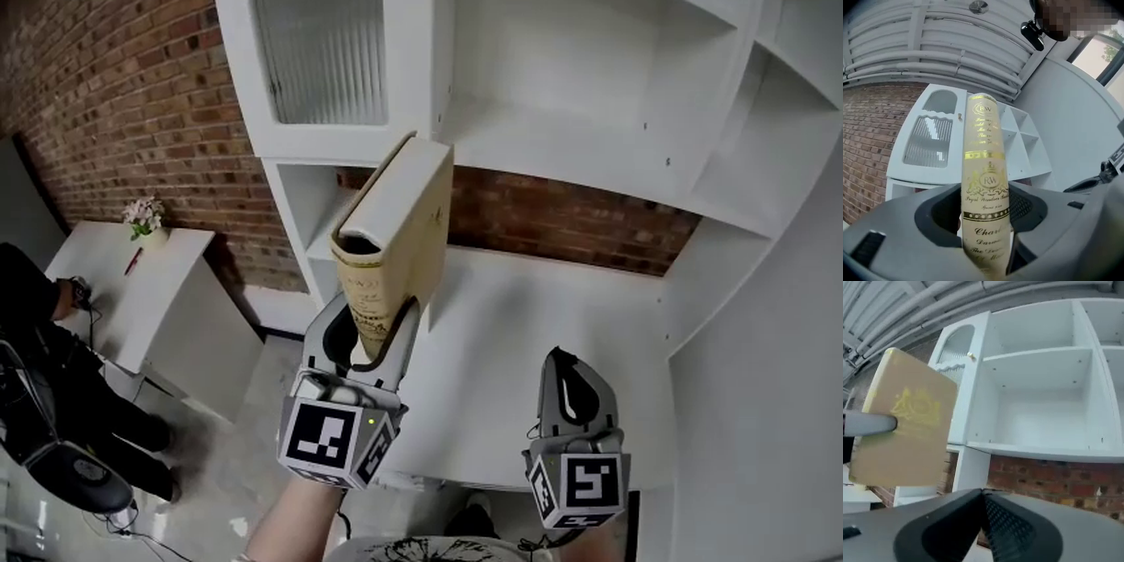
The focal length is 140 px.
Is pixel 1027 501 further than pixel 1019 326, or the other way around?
pixel 1019 326

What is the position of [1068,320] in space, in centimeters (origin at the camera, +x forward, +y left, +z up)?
(52.1, -41.1, 48.5)

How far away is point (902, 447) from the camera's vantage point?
0.211m

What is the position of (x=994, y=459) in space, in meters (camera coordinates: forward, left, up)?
(0.681, -0.053, -0.192)

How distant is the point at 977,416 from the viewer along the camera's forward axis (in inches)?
18.93

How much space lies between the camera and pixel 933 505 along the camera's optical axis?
0.078 meters

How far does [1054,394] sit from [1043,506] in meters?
0.616

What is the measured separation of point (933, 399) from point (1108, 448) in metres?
0.419

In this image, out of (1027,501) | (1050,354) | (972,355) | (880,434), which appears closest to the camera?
(1027,501)

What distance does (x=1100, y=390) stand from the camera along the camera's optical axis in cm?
32.6

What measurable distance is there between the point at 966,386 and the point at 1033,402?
33.2 centimetres

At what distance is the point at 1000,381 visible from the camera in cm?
61.4

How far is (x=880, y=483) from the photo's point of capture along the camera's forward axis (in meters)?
0.179

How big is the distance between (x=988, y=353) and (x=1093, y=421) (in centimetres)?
48.1

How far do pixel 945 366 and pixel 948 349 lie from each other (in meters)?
0.131

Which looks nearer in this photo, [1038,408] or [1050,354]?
[1050,354]

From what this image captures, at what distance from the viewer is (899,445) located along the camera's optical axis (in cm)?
20.7

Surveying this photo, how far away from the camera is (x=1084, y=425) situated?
0.491 m

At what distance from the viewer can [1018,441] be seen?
59.8 centimetres

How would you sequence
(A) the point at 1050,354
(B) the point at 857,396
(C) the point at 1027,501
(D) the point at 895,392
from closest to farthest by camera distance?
(C) the point at 1027,501 < (D) the point at 895,392 < (A) the point at 1050,354 < (B) the point at 857,396

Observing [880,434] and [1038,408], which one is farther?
[1038,408]

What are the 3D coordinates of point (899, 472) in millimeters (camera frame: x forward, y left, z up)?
(205, 142, -86)

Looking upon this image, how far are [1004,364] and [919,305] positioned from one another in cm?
160.7
